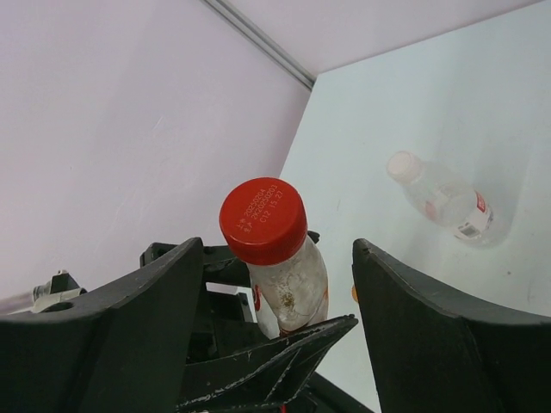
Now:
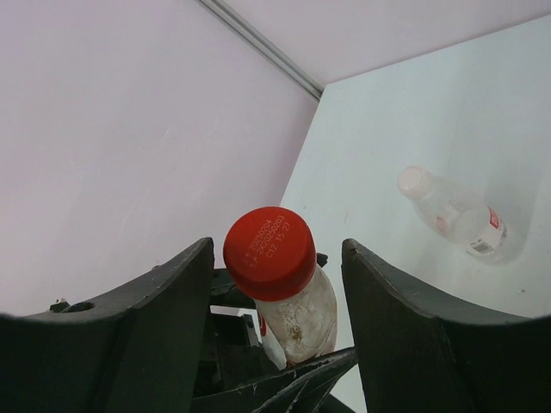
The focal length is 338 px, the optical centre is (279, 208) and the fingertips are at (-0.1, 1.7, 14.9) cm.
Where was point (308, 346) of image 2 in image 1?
[300, 314]
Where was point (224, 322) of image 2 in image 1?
[219, 300]
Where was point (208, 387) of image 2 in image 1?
[203, 357]
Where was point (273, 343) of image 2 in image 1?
[266, 316]
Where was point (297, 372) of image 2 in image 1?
[289, 339]
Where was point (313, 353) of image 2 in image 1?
[305, 321]
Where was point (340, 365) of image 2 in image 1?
[331, 333]
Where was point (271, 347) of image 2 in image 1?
[264, 321]
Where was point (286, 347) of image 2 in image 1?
[279, 314]
